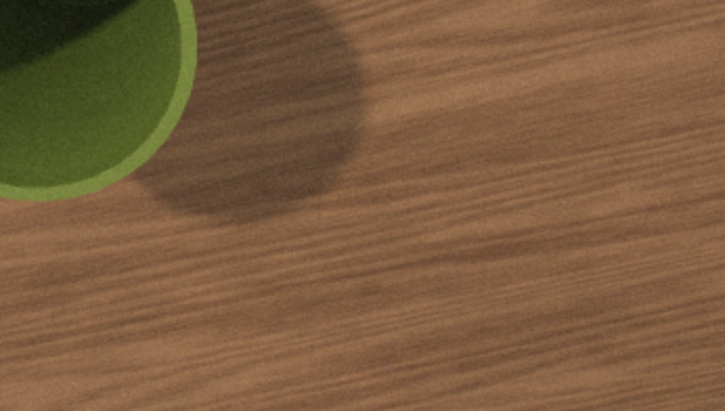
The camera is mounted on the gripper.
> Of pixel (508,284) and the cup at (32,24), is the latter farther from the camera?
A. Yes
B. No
B.
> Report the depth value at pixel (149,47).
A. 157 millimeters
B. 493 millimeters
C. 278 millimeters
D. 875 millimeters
C.
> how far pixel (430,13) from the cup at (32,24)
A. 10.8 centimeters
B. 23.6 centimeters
A.
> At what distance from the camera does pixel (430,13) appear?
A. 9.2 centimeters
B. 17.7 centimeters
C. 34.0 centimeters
C.
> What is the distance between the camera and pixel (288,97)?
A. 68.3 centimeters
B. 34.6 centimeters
B.
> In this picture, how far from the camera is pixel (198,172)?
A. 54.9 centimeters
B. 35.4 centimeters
B.
